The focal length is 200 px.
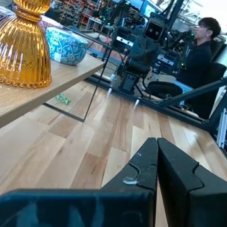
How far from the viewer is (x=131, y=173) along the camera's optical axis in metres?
0.067

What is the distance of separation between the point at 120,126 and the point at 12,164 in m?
0.282

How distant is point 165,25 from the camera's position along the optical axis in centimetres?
54.7

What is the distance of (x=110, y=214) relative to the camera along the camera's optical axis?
36mm

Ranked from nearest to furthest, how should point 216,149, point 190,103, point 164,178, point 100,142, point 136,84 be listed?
point 164,178 < point 100,142 < point 216,149 < point 136,84 < point 190,103

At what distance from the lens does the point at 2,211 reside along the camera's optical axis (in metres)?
0.038

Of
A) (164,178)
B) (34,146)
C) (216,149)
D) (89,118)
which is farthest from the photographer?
(216,149)

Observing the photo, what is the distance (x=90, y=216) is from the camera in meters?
0.037

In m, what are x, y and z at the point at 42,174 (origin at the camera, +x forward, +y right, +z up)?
(0.313, -0.104, -0.091)

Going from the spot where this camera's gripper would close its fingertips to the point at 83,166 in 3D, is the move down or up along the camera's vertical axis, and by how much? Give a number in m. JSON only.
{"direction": "down", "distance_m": 0.071}

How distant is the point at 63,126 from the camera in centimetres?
44.2

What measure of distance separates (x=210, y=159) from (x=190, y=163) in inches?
22.19

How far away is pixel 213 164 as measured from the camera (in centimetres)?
53.7

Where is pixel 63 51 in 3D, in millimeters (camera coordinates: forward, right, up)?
(308, -72, 90)

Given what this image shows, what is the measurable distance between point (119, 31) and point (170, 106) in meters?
0.403

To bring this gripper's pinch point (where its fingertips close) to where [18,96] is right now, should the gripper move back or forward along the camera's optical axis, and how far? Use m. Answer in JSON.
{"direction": "forward", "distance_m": 0.085}

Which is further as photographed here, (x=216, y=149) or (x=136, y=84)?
(x=136, y=84)

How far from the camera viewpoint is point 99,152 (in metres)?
0.410

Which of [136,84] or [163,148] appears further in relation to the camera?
[136,84]

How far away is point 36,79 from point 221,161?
570mm

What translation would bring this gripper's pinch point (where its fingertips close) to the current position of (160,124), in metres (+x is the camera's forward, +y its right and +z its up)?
(0.554, 0.133, -0.016)

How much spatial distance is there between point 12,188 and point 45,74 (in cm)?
16.1

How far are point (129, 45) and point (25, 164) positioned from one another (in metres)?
0.402

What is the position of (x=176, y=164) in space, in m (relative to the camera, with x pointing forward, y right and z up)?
(0.072, 0.023, -0.019)

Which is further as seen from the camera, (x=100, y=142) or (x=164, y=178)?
(x=100, y=142)

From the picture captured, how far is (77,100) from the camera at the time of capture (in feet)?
1.925

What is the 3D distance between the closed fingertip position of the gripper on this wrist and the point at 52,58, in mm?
257
